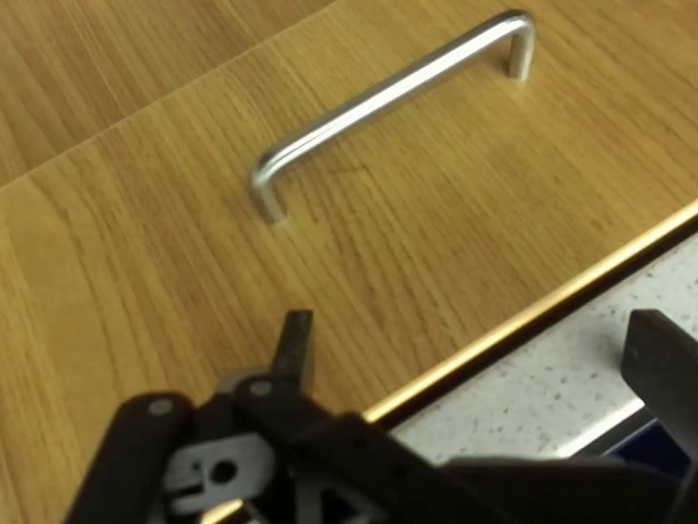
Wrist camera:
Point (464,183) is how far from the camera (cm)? 19.5 cm.
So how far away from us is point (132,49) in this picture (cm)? The depth is 28.3 cm.
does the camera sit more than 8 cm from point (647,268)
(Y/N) Y
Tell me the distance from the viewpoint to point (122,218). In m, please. 0.212 m.
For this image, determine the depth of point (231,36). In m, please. About 0.275 m from the camera.
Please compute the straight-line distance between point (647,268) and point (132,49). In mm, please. About 249 mm apart.
